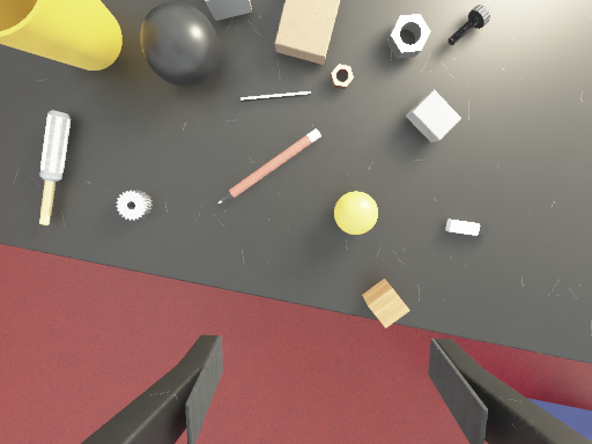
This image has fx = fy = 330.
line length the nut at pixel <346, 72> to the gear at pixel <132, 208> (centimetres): 25.7
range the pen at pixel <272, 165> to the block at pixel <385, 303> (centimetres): 18.0
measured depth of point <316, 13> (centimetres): 29.9
